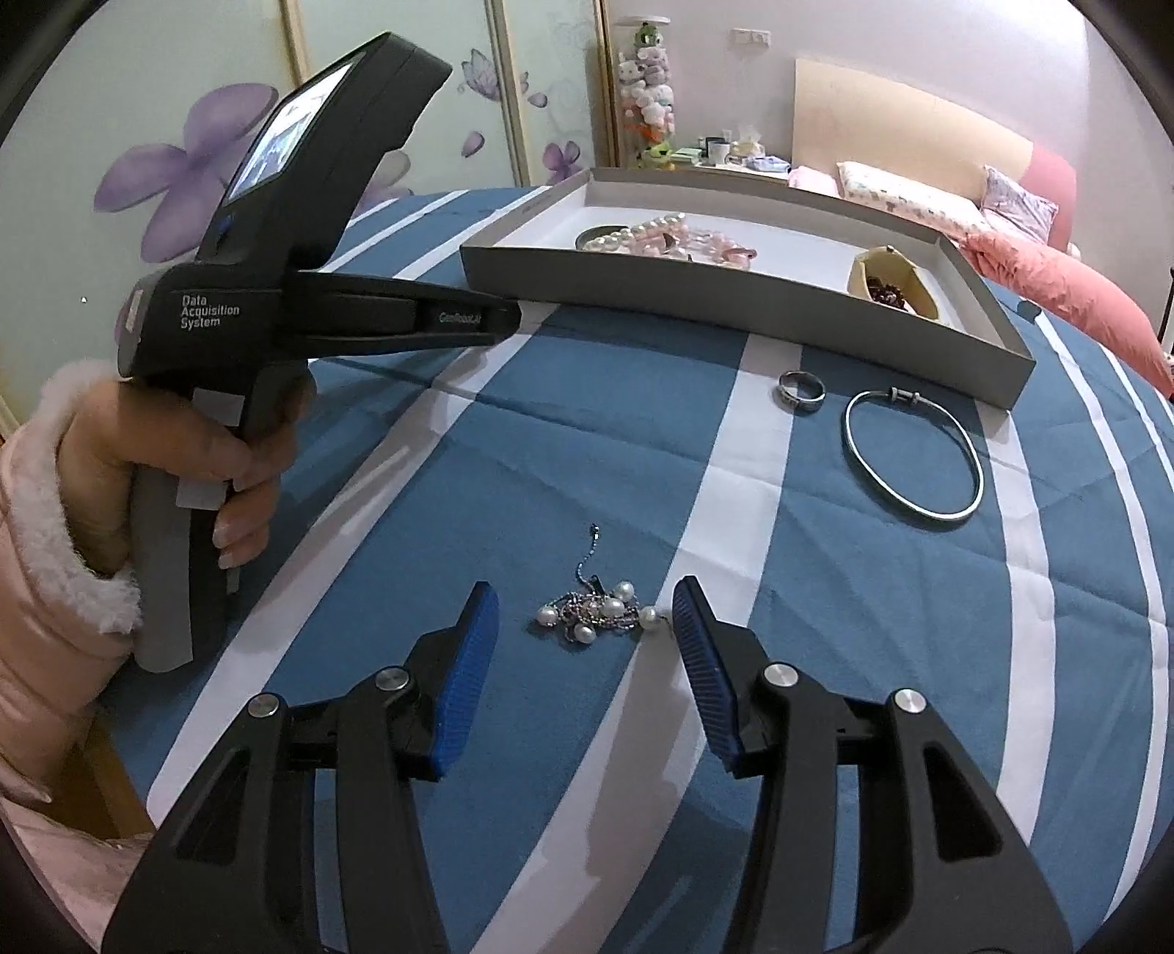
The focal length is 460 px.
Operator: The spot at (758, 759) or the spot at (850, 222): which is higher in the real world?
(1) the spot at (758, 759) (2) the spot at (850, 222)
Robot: 1
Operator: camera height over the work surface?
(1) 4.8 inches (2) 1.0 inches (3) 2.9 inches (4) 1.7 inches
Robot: 1
